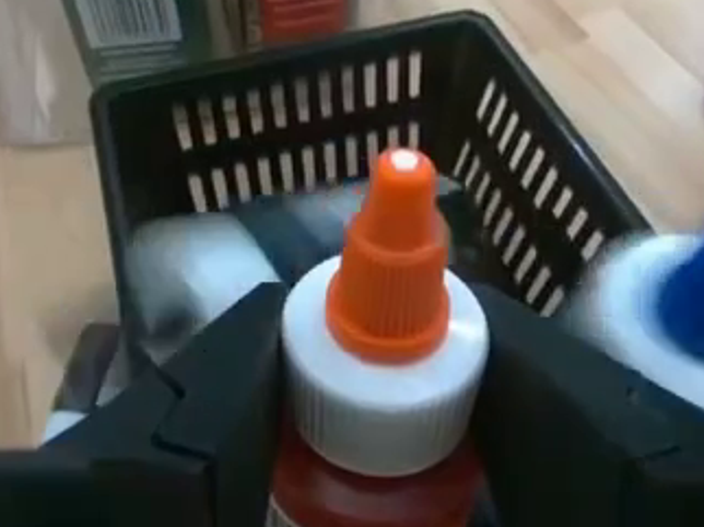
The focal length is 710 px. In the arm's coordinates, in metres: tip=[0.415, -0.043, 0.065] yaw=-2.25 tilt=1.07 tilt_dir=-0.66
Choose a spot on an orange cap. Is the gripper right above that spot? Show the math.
Orange cap: at (390, 285)
Going straight down, the gripper lands at: (388, 310)
Offset right in the picture ≈ -0.001 m
Offset up in the picture ≈ -0.013 m, ignoring height (the point only appears above the landing spot because of the viewpoint)
Picture right, in the arm's axes = (cos(yaw), sin(yaw)) = (cos(-2.25), sin(-2.25)) = (-0.628, -0.778)
Picture up, in the arm's axes = (-sin(yaw), cos(yaw)) = (0.778, -0.628)
Move = offset right × picture right + offset up × picture up = -0.001 × (-0.628, -0.778) + (-0.013) × (0.778, -0.628) = (-0.009, 0.009) m
Goal = tip + move = (0.415, -0.043) + (-0.009, 0.009) = (0.406, -0.034) m
Distance to move = √((-0.009)² + 0.009²) = 0.013 m
Lined up (within 0.02 m)? 0.013 < 0.02, so yes
